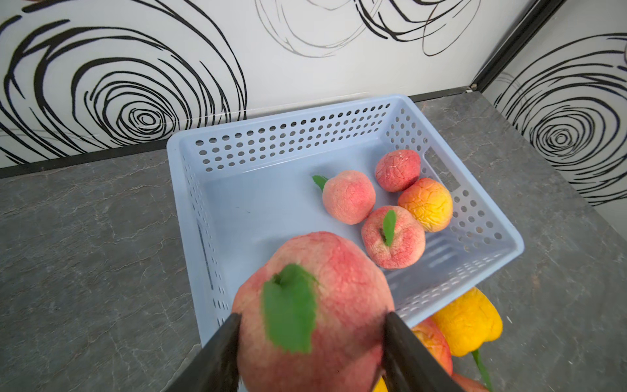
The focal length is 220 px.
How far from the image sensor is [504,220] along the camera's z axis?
0.26 metres

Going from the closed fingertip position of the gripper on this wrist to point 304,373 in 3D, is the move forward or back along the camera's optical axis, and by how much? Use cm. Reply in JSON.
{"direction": "back", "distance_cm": 2.6}

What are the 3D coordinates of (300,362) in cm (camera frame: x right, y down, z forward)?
(-0.4, 4.9, 7.0)

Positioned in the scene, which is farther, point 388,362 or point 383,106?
point 383,106

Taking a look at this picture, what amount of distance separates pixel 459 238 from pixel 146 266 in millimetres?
401

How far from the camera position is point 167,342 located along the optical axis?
22.2cm

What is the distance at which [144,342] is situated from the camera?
0.22 m

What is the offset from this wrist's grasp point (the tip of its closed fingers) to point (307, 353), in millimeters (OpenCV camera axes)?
(-2, -4, -25)

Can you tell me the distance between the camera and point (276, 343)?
72 mm

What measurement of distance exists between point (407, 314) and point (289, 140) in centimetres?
24.2

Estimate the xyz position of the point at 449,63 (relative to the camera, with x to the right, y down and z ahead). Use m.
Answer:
(0.320, -0.291, 0.508)

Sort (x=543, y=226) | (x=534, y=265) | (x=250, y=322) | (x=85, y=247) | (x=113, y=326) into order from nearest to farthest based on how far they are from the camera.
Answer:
(x=250, y=322) → (x=113, y=326) → (x=85, y=247) → (x=534, y=265) → (x=543, y=226)

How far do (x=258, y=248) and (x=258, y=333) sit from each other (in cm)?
20.8

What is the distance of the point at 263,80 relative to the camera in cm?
35.7

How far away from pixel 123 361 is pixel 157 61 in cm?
31.8

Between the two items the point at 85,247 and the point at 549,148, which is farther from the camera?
the point at 549,148

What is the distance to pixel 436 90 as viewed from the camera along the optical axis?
21.94 inches

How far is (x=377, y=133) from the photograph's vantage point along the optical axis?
0.40m

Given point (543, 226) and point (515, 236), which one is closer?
point (515, 236)

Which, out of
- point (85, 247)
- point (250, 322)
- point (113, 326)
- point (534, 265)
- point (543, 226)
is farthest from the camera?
point (543, 226)

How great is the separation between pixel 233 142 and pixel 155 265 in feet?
0.53

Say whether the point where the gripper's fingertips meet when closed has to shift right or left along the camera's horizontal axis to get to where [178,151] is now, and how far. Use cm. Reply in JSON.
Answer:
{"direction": "left", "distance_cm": 14.0}

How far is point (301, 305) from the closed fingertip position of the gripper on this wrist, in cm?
2.5

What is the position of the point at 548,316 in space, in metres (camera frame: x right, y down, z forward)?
(0.332, 0.155, 0.308)

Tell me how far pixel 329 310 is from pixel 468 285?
209 mm

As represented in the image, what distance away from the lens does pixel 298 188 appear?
1.074ft

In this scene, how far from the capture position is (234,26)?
0.29 metres
